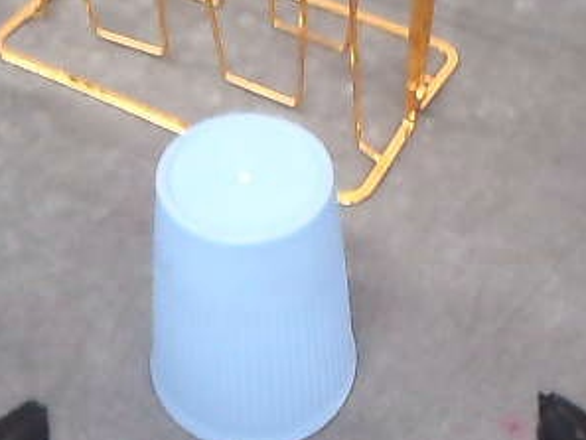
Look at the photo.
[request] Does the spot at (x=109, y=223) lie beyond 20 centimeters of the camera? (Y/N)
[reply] Y
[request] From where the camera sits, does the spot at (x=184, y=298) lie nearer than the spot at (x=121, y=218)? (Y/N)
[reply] Y
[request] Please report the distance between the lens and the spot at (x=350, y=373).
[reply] 34.6 centimeters or so.
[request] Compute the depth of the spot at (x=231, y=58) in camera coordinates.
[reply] Close to 48.0 centimeters.
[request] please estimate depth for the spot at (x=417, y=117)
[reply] Depth: 44.4 centimeters.
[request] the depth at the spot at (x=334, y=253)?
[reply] I'd say 29.6 centimeters.
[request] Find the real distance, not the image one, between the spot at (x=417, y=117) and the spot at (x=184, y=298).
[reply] Looks like 19.9 centimeters.
